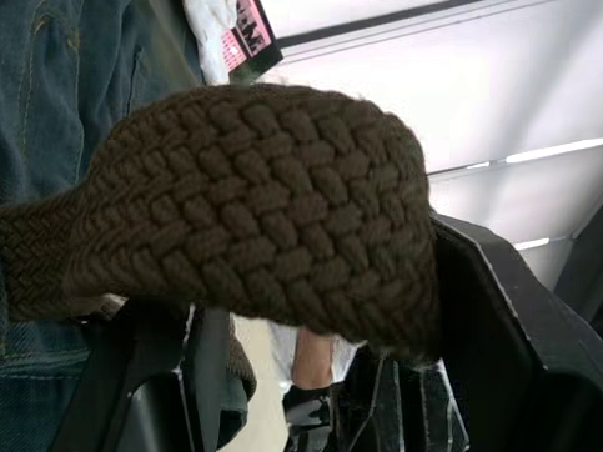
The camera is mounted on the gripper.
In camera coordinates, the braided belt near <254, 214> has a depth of 6.4 cm.
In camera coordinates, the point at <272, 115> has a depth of 6.8 cm.
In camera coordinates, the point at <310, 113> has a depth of 6.9 cm.
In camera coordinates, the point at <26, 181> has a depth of 18.3 cm.
